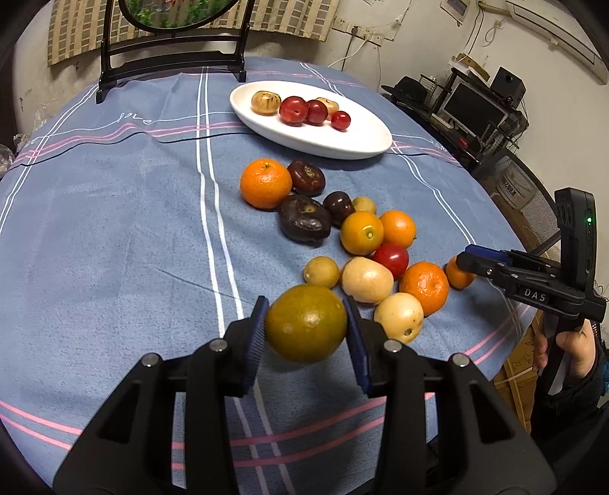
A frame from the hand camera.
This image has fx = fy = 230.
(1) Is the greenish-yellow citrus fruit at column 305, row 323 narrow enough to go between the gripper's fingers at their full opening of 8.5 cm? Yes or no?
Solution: yes
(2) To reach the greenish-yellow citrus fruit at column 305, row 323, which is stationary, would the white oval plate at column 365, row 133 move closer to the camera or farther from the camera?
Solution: closer
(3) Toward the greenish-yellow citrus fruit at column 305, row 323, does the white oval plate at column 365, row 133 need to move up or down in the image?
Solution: down
